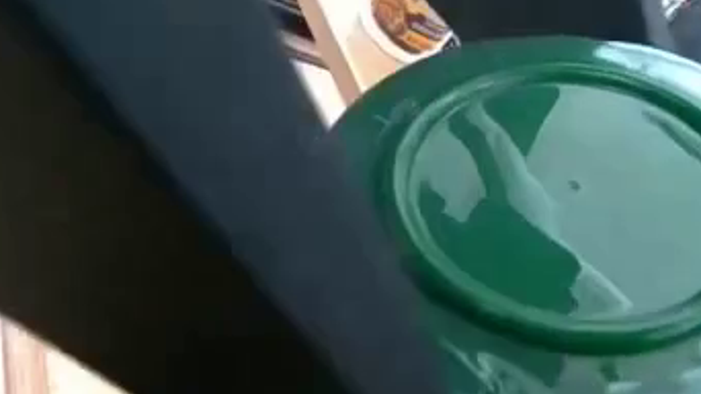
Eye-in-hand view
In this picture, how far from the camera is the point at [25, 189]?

Maybe 0.035 metres.

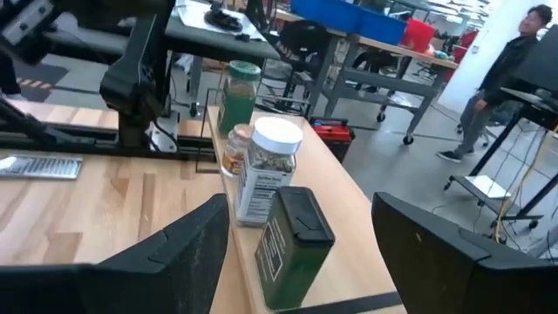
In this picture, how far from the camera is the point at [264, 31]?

Maybe 1.218 metres.

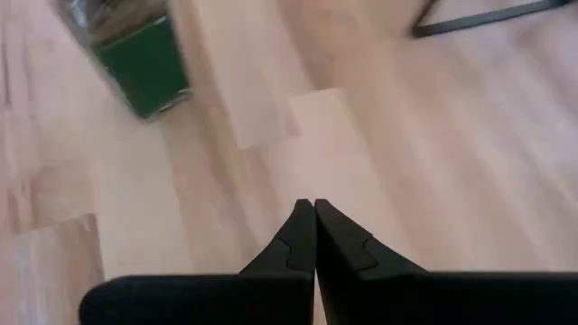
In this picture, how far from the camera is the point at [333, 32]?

Maybe 0.246 metres.

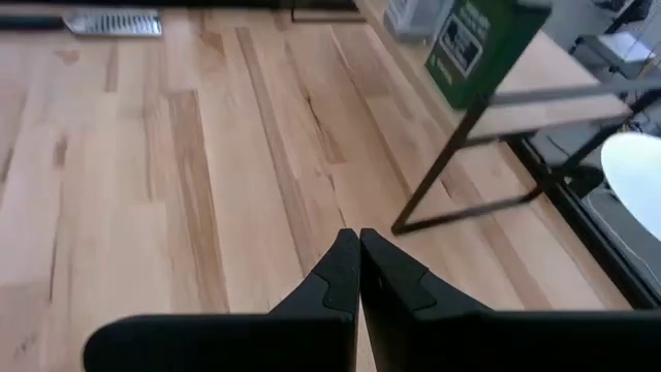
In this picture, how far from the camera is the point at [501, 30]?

Maybe 0.205 metres.

